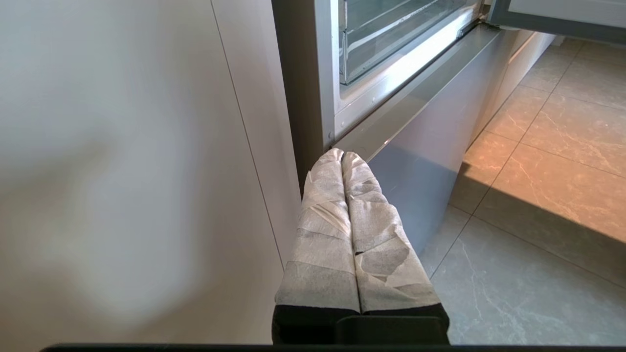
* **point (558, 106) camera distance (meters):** 1.703
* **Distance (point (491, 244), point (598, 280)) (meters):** 0.335
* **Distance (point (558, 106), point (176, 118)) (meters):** 2.068
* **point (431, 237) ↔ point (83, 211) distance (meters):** 1.111
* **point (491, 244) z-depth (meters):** 1.182
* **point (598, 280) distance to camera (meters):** 1.063
